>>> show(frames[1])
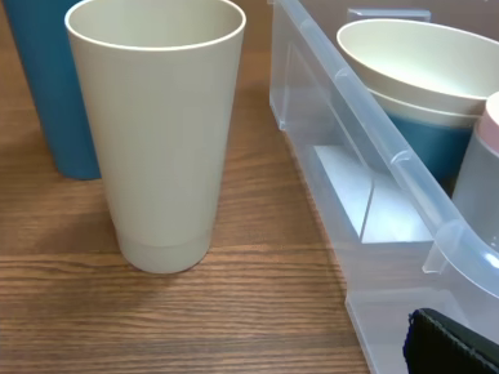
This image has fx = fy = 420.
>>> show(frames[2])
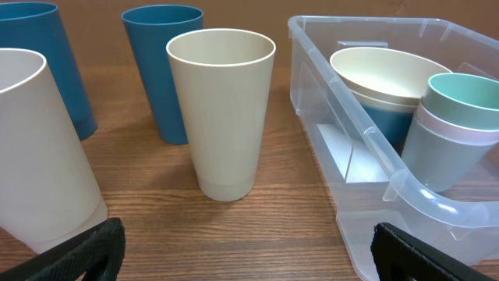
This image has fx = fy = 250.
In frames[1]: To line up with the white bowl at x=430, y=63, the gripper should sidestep right.
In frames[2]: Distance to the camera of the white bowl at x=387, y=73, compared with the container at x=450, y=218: farther.
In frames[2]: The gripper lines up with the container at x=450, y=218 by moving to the right.
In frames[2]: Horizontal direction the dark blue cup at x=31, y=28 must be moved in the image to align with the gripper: right.
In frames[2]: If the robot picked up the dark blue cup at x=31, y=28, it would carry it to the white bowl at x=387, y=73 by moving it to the right in the frame.
